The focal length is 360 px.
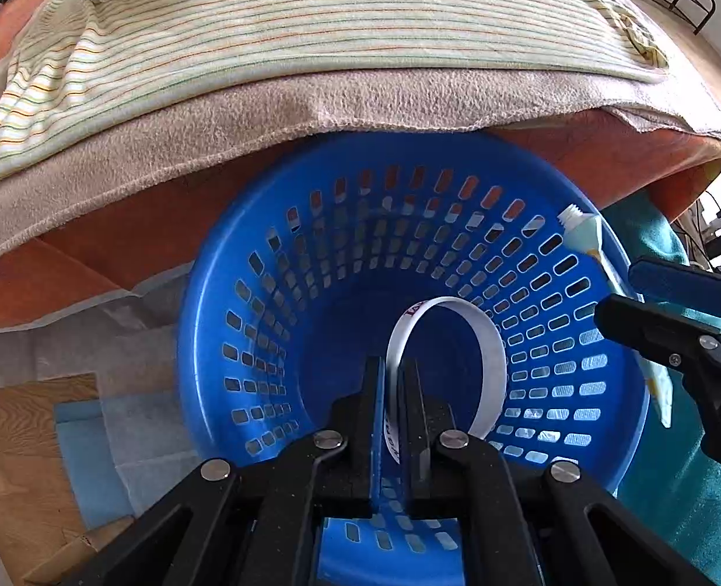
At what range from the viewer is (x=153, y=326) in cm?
37.5

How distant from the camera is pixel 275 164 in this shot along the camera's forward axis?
6.62 inches

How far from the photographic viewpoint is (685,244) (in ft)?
1.567

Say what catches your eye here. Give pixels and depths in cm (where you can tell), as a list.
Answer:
- white tape ring [448,359]
- blue basket [247,353]: 21.6 cm

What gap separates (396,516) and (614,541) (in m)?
0.186

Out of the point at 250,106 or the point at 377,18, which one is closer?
the point at 250,106

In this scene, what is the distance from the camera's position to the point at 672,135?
16.8cm

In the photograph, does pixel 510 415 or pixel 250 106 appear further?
pixel 510 415

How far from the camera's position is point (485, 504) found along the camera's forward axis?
5.6 cm

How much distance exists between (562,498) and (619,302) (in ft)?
0.266

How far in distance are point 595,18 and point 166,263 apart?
39.1cm

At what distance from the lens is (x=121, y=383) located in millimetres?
359

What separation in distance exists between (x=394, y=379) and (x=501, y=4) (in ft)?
0.725

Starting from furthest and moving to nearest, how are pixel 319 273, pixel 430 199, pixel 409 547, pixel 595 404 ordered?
pixel 319 273, pixel 430 199, pixel 595 404, pixel 409 547

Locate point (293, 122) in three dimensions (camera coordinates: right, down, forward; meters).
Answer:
(-0.025, -0.060, 0.116)

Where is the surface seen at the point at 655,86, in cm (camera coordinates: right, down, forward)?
(21.6, -15.2, 16.4)

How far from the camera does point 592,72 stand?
145 mm

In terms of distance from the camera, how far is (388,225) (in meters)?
0.283
